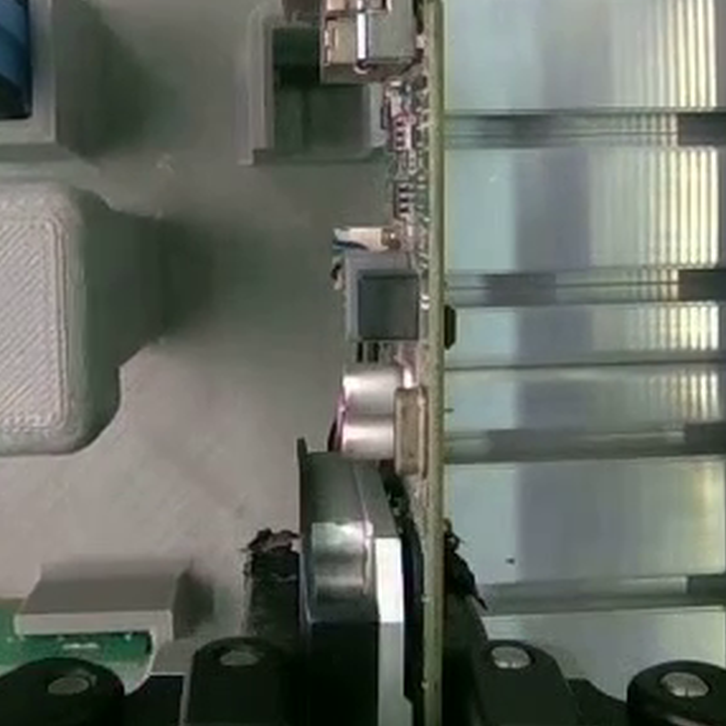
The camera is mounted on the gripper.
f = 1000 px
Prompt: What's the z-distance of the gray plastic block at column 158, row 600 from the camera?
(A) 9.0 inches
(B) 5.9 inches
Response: A

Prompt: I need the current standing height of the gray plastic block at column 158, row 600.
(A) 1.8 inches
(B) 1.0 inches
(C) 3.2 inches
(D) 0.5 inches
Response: B

